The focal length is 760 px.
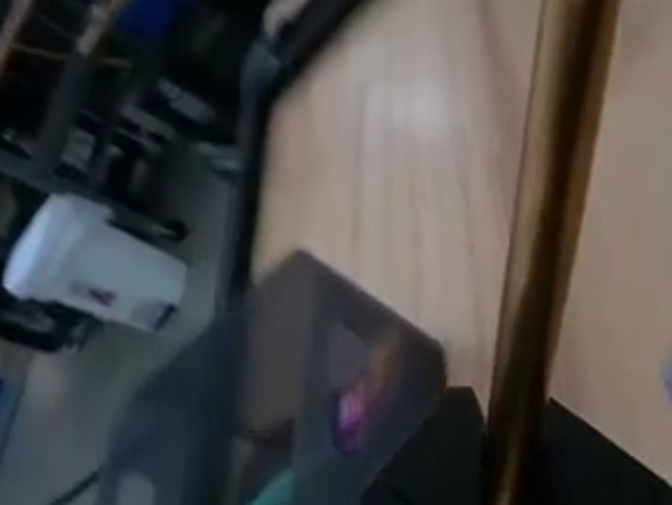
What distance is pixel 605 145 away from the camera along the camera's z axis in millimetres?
317

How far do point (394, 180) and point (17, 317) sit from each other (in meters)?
4.033

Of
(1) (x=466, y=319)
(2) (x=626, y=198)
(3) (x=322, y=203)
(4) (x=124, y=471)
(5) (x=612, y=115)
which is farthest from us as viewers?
(3) (x=322, y=203)

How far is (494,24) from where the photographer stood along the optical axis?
17.28 inches

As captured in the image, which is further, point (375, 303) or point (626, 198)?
point (375, 303)

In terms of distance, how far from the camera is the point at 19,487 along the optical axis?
4217 mm

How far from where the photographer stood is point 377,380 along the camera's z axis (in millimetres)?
306

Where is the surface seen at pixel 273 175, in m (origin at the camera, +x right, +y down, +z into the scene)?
(-0.049, -0.062, 0.632)

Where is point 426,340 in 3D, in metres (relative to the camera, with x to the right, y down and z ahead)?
(0.042, 0.041, 0.342)

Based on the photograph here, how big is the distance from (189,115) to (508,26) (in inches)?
110.50

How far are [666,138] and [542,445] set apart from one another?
24.2 centimetres

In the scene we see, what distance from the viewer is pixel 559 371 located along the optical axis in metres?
0.284

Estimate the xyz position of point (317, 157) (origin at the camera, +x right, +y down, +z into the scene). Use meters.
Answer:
(-0.012, -0.070, 0.572)

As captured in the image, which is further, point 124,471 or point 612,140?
point 124,471

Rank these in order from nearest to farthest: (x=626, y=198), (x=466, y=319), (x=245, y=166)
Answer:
(x=626, y=198) → (x=466, y=319) → (x=245, y=166)

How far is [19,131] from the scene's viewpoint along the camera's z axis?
384.2cm

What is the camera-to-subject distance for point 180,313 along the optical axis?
329.4cm

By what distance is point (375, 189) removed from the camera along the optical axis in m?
0.474

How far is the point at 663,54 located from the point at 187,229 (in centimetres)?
344.2

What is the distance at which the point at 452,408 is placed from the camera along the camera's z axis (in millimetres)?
97

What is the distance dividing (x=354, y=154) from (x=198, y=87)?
8.509ft

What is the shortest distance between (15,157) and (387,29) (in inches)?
131.58
